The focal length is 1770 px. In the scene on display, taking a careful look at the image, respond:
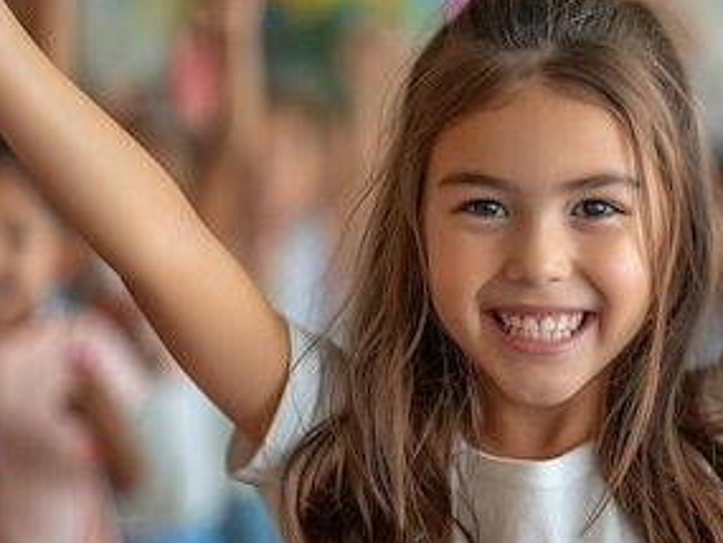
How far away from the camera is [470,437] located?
138 cm

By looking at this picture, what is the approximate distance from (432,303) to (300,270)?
2.97 metres

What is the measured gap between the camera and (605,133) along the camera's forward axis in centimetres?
128

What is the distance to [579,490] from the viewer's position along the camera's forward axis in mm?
1344

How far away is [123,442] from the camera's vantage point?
2.67m

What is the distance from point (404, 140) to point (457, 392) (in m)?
0.20

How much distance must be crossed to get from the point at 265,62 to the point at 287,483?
330 inches

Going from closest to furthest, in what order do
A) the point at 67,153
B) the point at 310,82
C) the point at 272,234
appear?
the point at 67,153 < the point at 272,234 < the point at 310,82

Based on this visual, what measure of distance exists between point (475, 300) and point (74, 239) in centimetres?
182

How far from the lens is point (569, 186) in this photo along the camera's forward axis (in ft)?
4.14

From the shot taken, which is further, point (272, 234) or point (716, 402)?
point (272, 234)

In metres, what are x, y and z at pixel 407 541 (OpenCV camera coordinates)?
(0.03, 0.20, 1.33)

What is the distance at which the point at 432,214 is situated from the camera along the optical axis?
1.31m

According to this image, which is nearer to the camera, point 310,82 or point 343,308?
point 343,308

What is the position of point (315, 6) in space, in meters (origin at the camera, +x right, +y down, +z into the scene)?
(-0.26, -1.52, 10.17)

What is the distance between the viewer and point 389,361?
4.49ft

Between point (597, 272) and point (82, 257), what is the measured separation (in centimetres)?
206

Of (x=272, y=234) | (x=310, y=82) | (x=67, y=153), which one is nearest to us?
(x=67, y=153)

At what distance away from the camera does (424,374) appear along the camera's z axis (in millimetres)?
1394

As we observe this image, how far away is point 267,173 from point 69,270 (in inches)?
33.0

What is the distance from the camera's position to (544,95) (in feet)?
4.25

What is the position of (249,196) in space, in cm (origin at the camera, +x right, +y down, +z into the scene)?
(-23, -15, 364)
